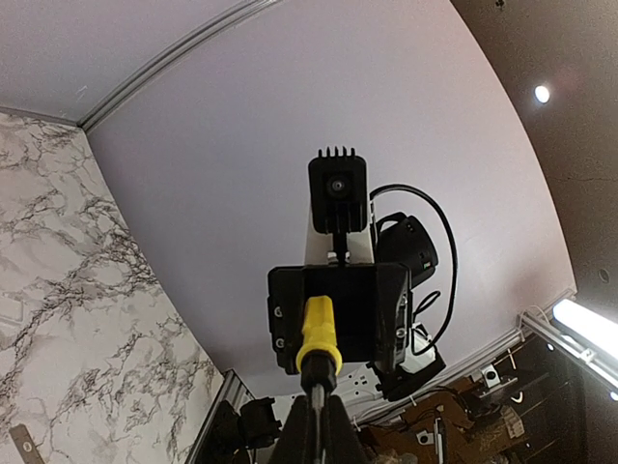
Question: Tell me: the surface at (248, 348) or the surface at (207, 414), which is nearer the camera?
A: the surface at (207, 414)
B: the surface at (248, 348)
Answer: A

Question: How much larger is the depth of the surface at (243, 35) than that of the surface at (38, 268)?
A: 15.0 cm
B: 51.2 cm
C: 94.6 cm
D: 27.7 cm
Answer: D

Question: Depth reading at the surface at (242, 85)?
A: 101.4 cm
B: 155.5 cm
C: 238.5 cm
D: 66.1 cm
Answer: D

Question: Give me the depth of the surface at (345, 60).
A: 246.8 cm
B: 127.0 cm
C: 65.3 cm
D: 479.8 cm
Answer: C

Question: In this picture, how far from the camera is the surface at (502, 101)?
A: 111.5 cm
B: 66.1 cm
Answer: B

